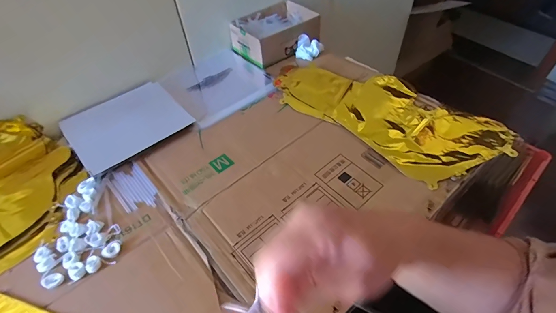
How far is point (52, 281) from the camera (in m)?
0.397
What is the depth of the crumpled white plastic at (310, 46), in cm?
72.6
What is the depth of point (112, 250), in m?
0.425
